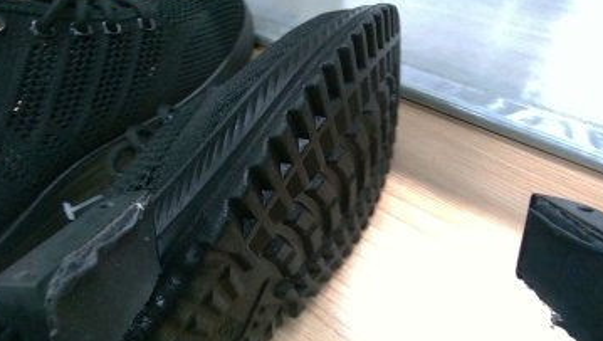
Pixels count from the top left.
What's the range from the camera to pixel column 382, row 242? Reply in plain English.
Estimated at 0.183 meters.

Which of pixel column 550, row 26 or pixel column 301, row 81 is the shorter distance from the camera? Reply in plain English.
Pixel column 301, row 81, it seems.

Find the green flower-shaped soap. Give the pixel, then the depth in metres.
There isn't a green flower-shaped soap in this view.

